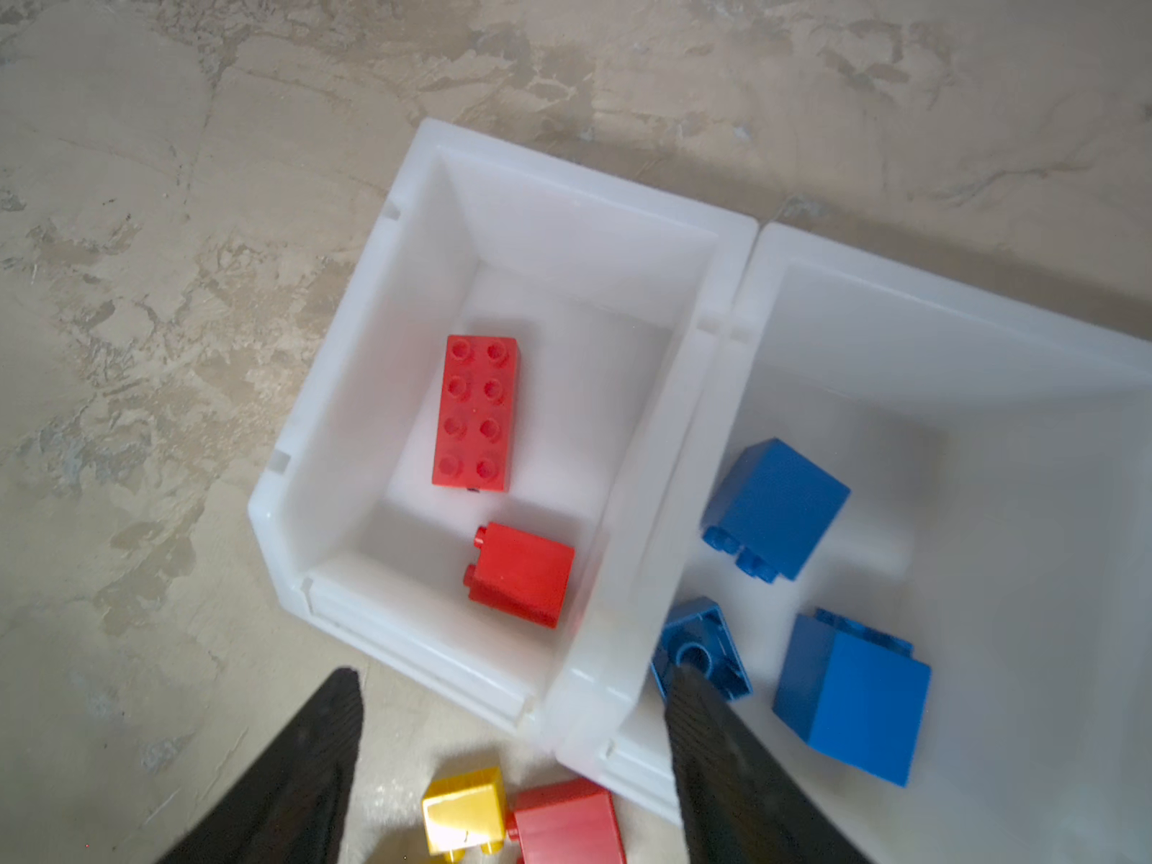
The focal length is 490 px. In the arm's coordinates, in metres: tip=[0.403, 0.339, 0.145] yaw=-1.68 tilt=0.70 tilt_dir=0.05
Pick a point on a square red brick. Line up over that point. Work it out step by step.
Square red brick: at (521, 573)
Spot straight below the gripper: (545, 619)
Gap right in the picture: about -0.009 m
Gap up in the picture: about 0.017 m
Picture right, in the arm's axes = (cos(yaw), sin(yaw)) = (cos(-1.68), sin(-1.68)) = (-0.109, -0.994)
Picture up, in the arm's axes = (-sin(yaw), cos(yaw)) = (0.994, -0.109)
Move = gap right * picture right + gap up * picture up = -0.009 * (-0.109, -0.994) + 0.017 * (0.994, -0.109) = (0.018, 0.007) m
New position = tip + move = (0.403, 0.339) + (0.018, 0.007) = (0.421, 0.346) m
Length of the move = sqrt(0.018^2 + 0.007^2) = 0.019 m
Lined up before moving (within 0.02 m)? 0.019 < 0.02, so yes
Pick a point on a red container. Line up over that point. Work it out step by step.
Red container: at (340, 418)
Spot straight below the gripper: (545, 619)
Gap right in the picture: about -0.068 m
Gap up in the picture: about 0.068 m
Picture right, in the arm's axes = (cos(yaw), sin(yaw)) = (cos(-1.68), sin(-1.68)) = (-0.109, -0.994)
Picture up, in the arm's axes = (-sin(yaw), cos(yaw)) = (0.994, -0.109)
Move = gap right * picture right + gap up * picture up = -0.068 * (-0.109, -0.994) + 0.068 * (0.994, -0.109) = (0.075, 0.060) m
New position = tip + move = (0.403, 0.339) + (0.075, 0.060) = (0.478, 0.399) m
Length of the move = sqrt(0.075^2 + 0.060^2) = 0.096 m
Lined up before moving (within 0.02 m)? 0.096 >= 0.02, so no
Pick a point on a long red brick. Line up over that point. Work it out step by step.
Long red brick: at (474, 412)
Spot straight below the gripper: (545, 619)
Gap right in the picture: about -0.029 m
Gap up in the picture: about 0.080 m
Picture right, in the arm's axes = (cos(yaw), sin(yaw)) = (cos(-1.68), sin(-1.68)) = (-0.109, -0.994)
Picture up, in the arm's axes = (-sin(yaw), cos(yaw)) = (0.994, -0.109)
Move = gap right * picture right + gap up * picture up = -0.029 * (-0.109, -0.994) + 0.080 * (0.994, -0.109) = (0.083, 0.020) m
New position = tip + move = (0.403, 0.339) + (0.083, 0.020) = (0.486, 0.359) m
Length of the move = sqrt(0.083^2 + 0.020^2) = 0.085 m
Lined up before moving (within 0.02 m)? 0.085 >= 0.02, so no
